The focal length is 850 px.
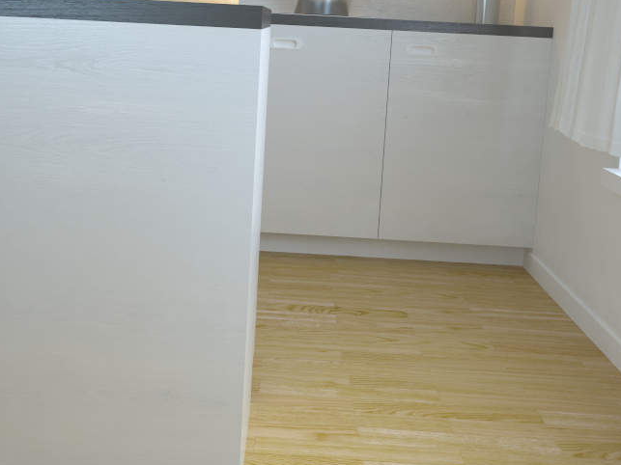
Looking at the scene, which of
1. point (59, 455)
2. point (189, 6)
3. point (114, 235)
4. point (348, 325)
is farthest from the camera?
point (348, 325)

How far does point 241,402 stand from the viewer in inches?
62.3

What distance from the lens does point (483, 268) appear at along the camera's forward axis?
3.43 meters

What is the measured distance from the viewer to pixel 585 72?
7.91 feet

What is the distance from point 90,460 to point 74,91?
2.23 feet

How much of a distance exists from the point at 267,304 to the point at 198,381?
1.28 metres

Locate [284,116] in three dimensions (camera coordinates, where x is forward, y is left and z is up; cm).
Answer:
(325, 10, 44)

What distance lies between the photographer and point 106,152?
1.47 meters

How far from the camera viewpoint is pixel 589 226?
9.14ft

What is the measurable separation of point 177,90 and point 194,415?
1.94ft

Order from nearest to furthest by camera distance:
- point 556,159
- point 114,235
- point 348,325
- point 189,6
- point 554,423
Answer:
point 189,6
point 114,235
point 554,423
point 348,325
point 556,159

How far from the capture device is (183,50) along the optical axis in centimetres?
143

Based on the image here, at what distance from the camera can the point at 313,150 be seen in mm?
3288

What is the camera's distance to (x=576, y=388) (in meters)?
2.37

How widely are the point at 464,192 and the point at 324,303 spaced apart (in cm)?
80

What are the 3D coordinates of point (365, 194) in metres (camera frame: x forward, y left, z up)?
(3.33, -0.21, 0.15)

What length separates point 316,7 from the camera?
11.3ft

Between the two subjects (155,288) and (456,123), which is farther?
(456,123)

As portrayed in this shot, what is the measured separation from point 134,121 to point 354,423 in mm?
975

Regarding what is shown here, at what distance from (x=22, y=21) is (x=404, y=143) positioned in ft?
6.77

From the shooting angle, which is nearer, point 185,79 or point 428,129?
point 185,79

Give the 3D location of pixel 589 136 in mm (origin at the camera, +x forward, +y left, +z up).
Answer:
(2411, -775, 269)

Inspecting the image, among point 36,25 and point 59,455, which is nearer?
point 36,25
